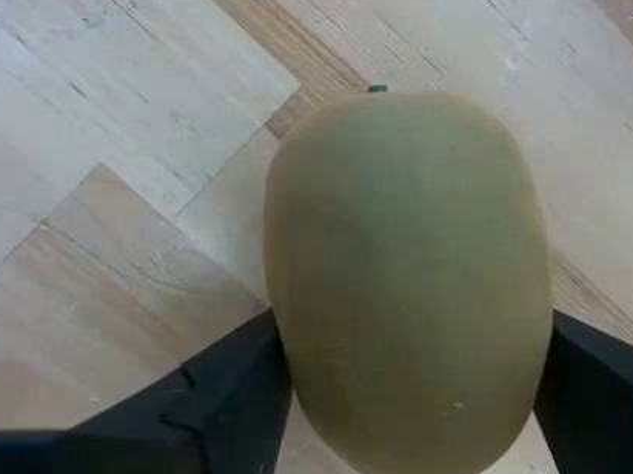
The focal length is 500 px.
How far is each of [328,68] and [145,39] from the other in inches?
1.62

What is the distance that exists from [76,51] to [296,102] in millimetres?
49

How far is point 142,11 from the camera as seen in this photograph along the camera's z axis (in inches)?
4.59

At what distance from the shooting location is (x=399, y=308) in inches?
2.97

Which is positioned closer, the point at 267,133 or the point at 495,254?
the point at 495,254

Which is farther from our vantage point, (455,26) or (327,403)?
(455,26)

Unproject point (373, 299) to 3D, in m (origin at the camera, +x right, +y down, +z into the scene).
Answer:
(0.009, 0.010, 0.077)

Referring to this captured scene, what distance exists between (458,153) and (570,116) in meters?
0.062

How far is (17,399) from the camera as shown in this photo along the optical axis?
0.379ft

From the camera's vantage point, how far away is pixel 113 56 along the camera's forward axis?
0.116 metres

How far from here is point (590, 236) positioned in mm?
120

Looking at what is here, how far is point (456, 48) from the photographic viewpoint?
11.9 cm

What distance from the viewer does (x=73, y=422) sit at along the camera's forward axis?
0.381 ft

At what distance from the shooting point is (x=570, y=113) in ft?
0.395

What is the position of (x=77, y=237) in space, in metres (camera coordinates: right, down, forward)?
(-0.052, 0.000, 0.116)

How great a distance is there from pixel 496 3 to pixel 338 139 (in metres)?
0.069

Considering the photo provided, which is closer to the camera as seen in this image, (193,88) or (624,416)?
(624,416)

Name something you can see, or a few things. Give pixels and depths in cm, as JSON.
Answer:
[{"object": "kiwi", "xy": [407, 283], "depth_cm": 7.5}]
